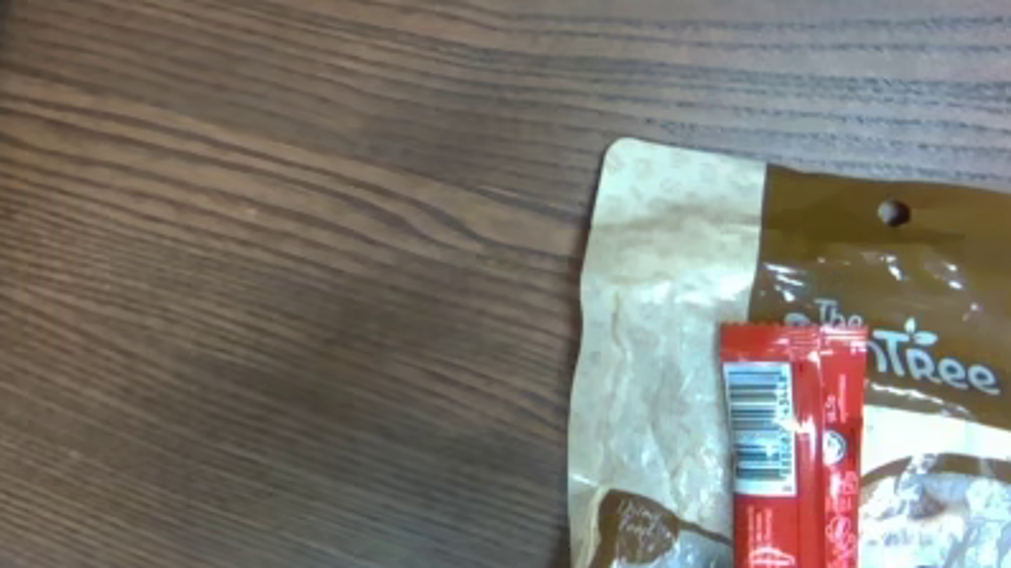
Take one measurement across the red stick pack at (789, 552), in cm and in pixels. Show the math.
Physical size ≈ 2.9 cm
Opposite edges: (734, 552), (856, 552)
Apparent size = 856 - 734 = 122 px
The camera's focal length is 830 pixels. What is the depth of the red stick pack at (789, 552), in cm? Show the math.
Distance = focal length · physical size / apparent size = 830 · 2.9 / 122 = 19.7 cm
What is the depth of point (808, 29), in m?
0.228
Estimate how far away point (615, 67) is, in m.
0.238
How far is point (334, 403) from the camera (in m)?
0.261
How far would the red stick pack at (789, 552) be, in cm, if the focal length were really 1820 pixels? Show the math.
Distance = focal length · physical size / apparent size = 1820 · 2.9 / 122 = 43.3 cm
